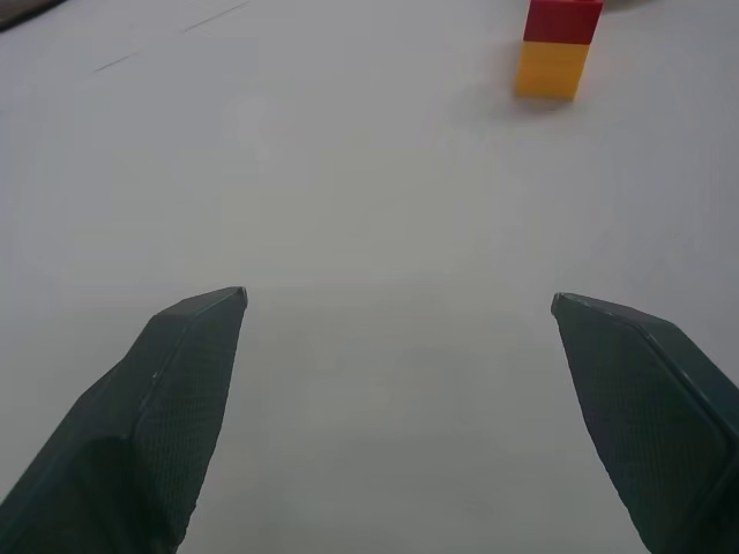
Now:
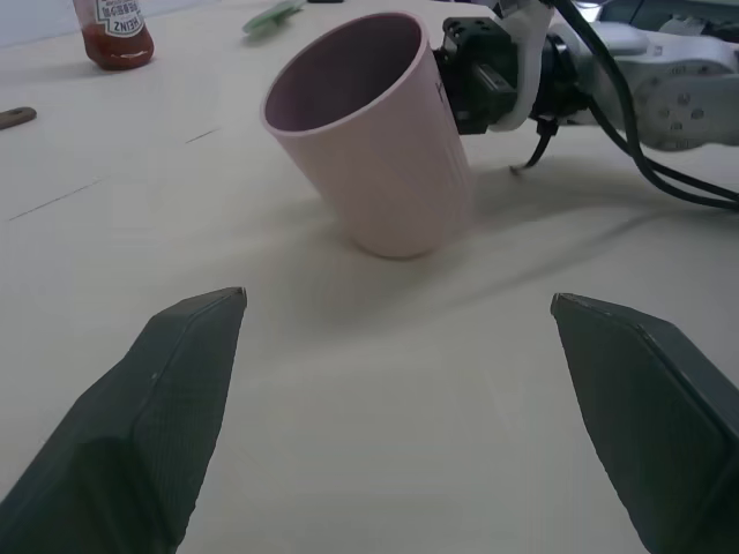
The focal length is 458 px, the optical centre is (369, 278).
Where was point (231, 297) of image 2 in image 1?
on the gripper
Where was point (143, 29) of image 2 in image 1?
out of view
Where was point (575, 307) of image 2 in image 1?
on the gripper
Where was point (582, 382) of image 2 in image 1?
on the gripper
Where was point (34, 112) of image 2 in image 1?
out of view
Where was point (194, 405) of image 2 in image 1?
on the gripper
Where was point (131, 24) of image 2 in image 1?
out of view
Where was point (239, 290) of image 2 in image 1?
on the gripper
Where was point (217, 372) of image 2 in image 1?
on the gripper
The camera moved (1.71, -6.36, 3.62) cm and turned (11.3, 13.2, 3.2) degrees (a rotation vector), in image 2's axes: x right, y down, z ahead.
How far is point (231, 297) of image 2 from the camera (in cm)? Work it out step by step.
Same point in image 1: it moves with the camera, so can't triangulate
Depth by eye: about 9.4 cm
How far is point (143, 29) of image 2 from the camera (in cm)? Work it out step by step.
Same point in image 1: out of view, so can't triangulate
Depth by eye: about 50.8 cm
